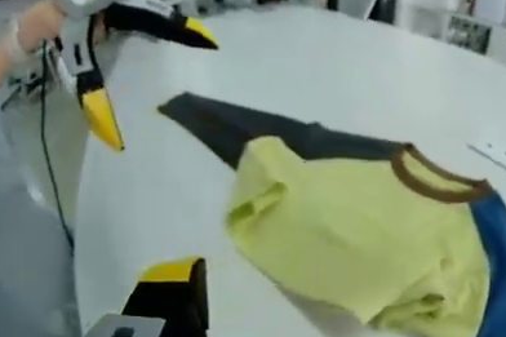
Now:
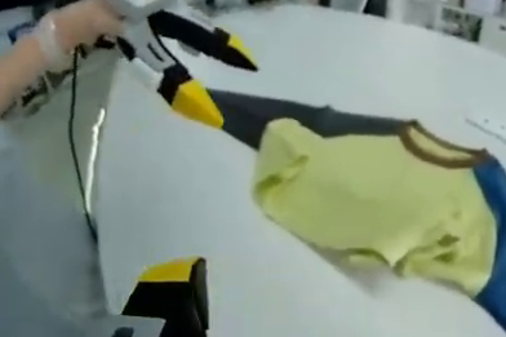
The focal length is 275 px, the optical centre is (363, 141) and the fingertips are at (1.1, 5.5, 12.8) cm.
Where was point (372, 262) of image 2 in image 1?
[347, 312]
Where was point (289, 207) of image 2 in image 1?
[261, 242]
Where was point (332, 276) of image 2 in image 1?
[302, 326]
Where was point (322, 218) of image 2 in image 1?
[296, 258]
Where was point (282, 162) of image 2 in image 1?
[256, 189]
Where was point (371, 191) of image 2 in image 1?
[353, 228]
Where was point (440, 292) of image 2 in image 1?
out of view
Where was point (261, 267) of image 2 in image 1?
[227, 308]
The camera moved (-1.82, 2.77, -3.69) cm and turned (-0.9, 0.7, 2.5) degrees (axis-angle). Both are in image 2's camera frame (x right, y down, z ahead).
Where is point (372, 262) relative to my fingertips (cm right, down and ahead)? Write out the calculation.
In image 1: (347, 312)
Lens distortion: too large to triangulate
Depth by eye: about 23.1 cm
Right of the camera: about 0.8 cm
Down from the camera: about 10.9 cm
From the fingertips = (right, down, depth) - fingertips = (0.8, 10.9, 23.1) - (1.1, 5.5, 12.8) = (-0.3, 5.4, 10.3) cm
If I closed now, would that point be between the fingertips? no
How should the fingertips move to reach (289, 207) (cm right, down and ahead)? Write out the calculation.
In image 1: (261, 242)
Lens distortion: too large to triangulate
Depth by eye: about 28.2 cm
Right of the camera: about -7.9 cm
Down from the camera: about 7.1 cm
From the fingertips = (right, down, depth) - fingertips = (-7.9, 7.1, 28.2) - (1.1, 5.5, 12.8) = (-9.0, 1.6, 15.4) cm
If I closed now, would that point be between the fingertips? no
